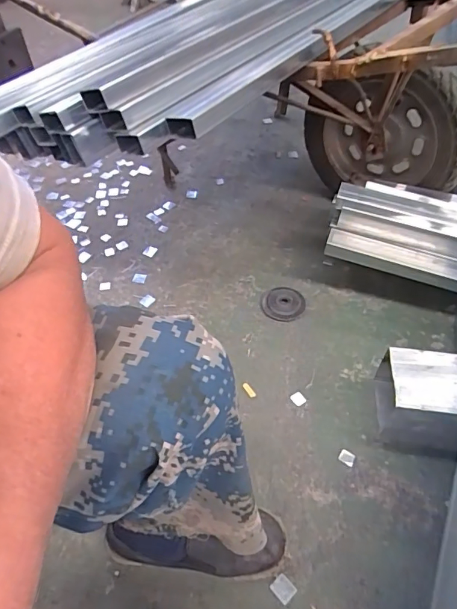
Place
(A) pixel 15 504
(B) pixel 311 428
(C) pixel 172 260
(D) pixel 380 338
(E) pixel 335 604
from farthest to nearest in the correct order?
(C) pixel 172 260, (D) pixel 380 338, (B) pixel 311 428, (E) pixel 335 604, (A) pixel 15 504

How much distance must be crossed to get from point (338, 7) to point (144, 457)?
3.252 ft

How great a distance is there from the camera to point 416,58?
0.639 m

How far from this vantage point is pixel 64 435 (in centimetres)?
24.7

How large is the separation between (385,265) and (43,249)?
2.325 feet

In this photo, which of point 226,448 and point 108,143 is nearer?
point 226,448

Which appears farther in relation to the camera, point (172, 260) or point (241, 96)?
point (172, 260)

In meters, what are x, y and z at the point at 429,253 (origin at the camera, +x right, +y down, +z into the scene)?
(0.372, -0.094, 0.831)

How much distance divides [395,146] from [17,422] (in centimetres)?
99.2

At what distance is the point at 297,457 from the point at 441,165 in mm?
666

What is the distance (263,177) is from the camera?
1.237 metres

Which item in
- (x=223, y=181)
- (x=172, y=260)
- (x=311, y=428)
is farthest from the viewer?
(x=223, y=181)

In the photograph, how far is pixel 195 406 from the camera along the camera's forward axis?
0.299 metres

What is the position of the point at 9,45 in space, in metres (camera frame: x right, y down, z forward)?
(-0.676, -0.800, 1.377)

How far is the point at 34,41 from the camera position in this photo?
154.7 cm

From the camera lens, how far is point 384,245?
33.57 inches

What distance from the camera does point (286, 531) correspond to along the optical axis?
25.68 inches

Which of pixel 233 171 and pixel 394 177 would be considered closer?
pixel 394 177

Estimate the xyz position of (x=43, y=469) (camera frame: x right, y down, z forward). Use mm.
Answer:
(-95, 84, 228)

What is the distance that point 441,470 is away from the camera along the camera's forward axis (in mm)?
697

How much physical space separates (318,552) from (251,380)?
295mm

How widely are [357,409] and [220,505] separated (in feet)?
1.331

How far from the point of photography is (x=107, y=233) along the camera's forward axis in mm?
1093
